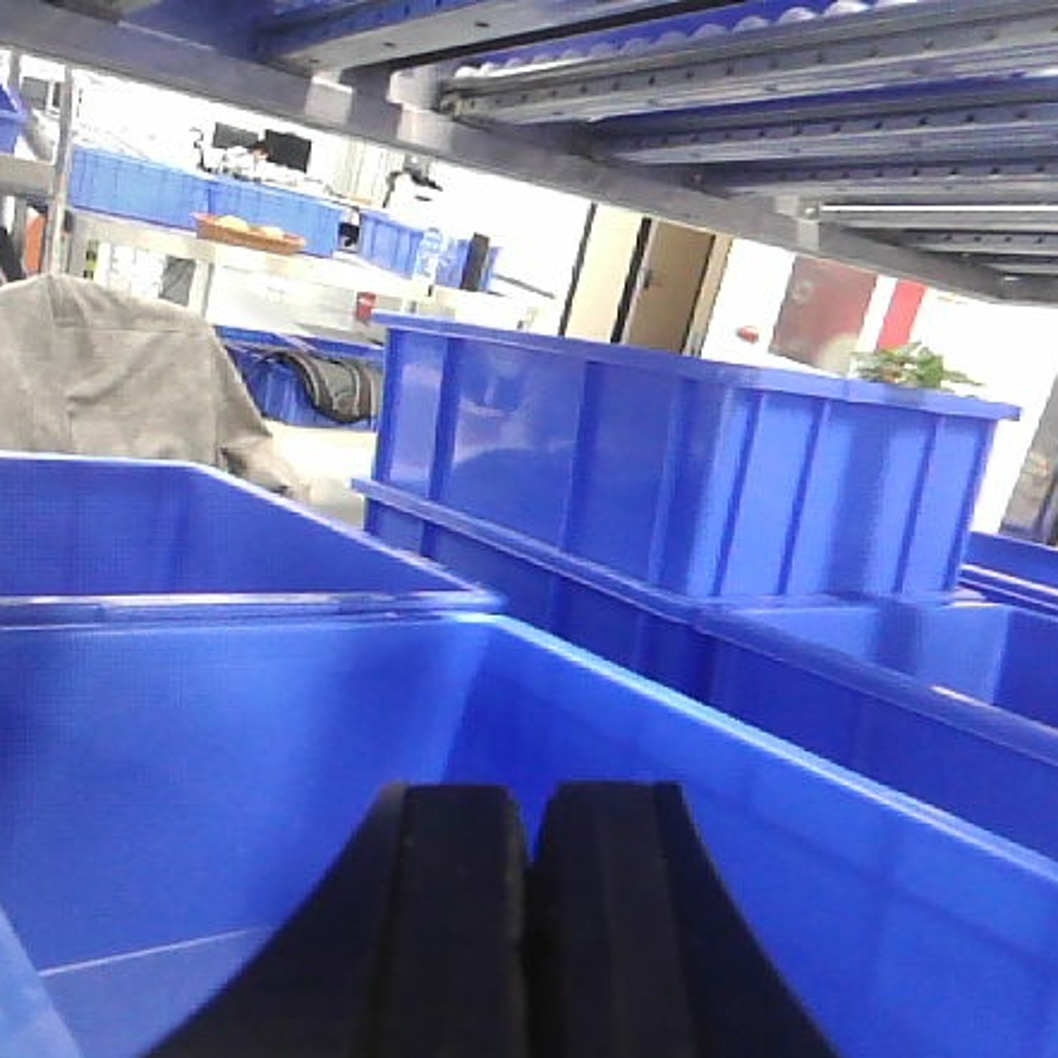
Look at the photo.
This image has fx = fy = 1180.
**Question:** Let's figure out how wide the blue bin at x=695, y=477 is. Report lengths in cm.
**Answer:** 15.1 centimetres.

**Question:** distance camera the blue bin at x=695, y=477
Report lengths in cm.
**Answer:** 77.0 centimetres.

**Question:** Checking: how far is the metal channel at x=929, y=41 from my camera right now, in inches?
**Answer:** 26.0 inches.

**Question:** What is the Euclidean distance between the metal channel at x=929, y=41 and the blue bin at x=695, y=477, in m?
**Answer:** 0.284 metres.

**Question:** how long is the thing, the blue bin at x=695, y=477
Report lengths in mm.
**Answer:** 497 millimetres.

